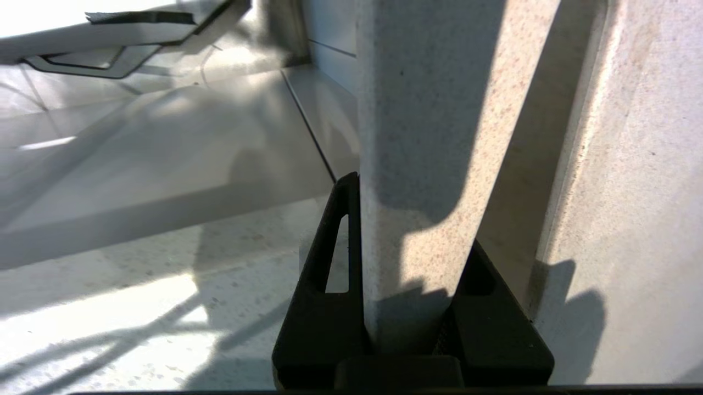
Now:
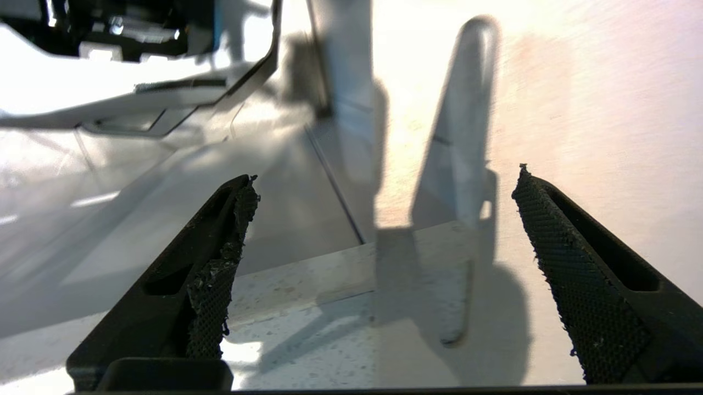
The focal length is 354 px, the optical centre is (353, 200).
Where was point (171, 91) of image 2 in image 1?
[131, 25]
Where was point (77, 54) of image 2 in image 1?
out of view
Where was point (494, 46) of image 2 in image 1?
out of view
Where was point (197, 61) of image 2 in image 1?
out of view
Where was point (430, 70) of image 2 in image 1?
out of view
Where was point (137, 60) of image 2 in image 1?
out of view
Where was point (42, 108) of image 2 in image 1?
out of view
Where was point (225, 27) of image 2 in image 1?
out of view
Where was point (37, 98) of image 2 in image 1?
out of view
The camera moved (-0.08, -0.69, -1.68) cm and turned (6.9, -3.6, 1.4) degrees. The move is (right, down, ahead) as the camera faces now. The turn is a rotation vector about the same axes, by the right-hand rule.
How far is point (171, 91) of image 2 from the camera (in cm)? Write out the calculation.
In image 1: (131, 25)
Lens distortion: small
Without the rotation = (131, 25) rotated by (-6.9, 3.6, -1.4) degrees = (167, 85)
Shift in y = 85 − 91 = -6 px, too small to triangulate
Depth ≈ 62.5 cm
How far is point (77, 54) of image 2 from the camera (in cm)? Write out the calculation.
In image 1: out of view, so can't triangulate
Depth ≈ 59.4 cm
